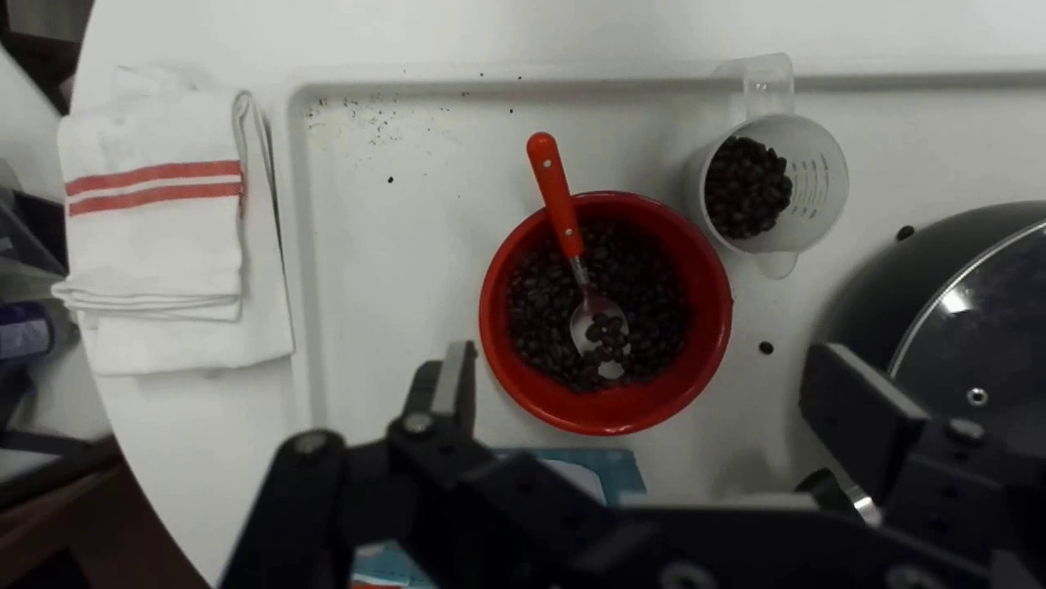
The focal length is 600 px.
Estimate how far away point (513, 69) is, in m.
0.393
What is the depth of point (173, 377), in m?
0.466
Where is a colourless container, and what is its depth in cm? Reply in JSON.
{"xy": [821, 177], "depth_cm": 35.3}
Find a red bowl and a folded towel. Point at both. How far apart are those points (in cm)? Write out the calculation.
Red bowl: pixel (605, 419), depth ~ 40.4 cm
Folded towel: pixel (163, 237), depth ~ 40.2 cm
Offset in the image plane ~ 32.0 cm
Depth offset = 40.4 - 40.2 = 0.2 cm
Total distance = sqrt(offset in the image plane**2 + depth offset**2) = sqrt(32.0**2 + 0.2**2) = 32.0 cm
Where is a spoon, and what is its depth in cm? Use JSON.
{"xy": [558, 192], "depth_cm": 33.4}
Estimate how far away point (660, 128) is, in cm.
41.8
